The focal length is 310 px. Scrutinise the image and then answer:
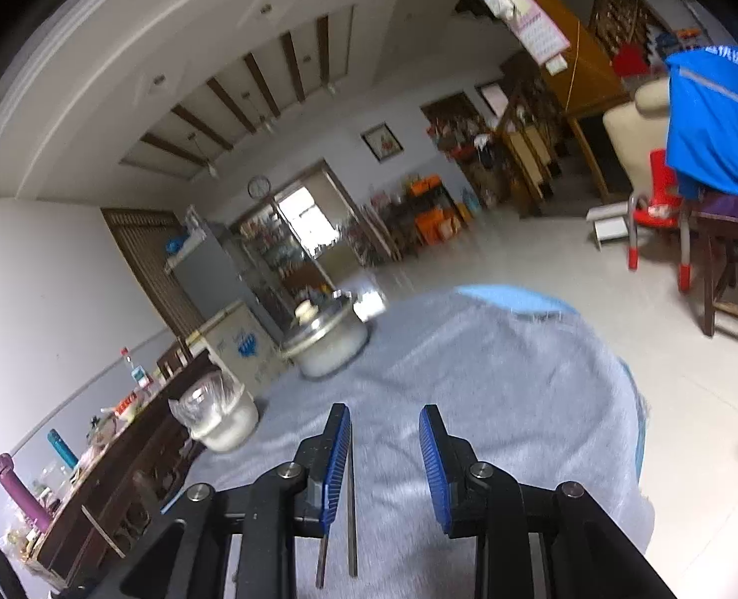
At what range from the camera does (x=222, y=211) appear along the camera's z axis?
4390mm

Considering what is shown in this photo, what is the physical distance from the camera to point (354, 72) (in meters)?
3.429

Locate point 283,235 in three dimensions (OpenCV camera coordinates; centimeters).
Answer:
(-135.7, -104.0, 469.1)

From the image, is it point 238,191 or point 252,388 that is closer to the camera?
point 252,388

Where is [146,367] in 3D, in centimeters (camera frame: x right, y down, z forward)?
(-166.6, 45.2, 179.3)

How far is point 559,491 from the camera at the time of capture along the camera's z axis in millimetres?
57

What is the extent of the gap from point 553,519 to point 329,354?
0.566 m

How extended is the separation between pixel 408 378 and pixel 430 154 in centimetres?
491.6

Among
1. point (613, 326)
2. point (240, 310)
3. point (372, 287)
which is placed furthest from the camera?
point (372, 287)

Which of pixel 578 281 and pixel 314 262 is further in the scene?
pixel 314 262

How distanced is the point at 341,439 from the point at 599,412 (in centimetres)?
23.0

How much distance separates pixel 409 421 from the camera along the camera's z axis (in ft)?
1.133

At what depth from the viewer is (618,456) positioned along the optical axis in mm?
146

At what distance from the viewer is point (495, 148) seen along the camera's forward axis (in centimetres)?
260.9

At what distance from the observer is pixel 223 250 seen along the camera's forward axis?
2843 millimetres

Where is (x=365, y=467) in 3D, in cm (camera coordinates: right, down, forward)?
(-0.6, 19.2, 31.3)

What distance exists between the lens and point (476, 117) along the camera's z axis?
445.9 cm

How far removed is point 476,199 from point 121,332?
16.052 feet

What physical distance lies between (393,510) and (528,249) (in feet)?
7.750

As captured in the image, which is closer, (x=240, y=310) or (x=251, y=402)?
(x=251, y=402)

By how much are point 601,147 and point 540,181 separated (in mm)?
1276

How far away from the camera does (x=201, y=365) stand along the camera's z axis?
970 mm

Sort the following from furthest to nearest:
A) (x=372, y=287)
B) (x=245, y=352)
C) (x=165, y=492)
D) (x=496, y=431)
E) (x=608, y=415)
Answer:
(x=372, y=287) > (x=245, y=352) > (x=165, y=492) > (x=496, y=431) > (x=608, y=415)
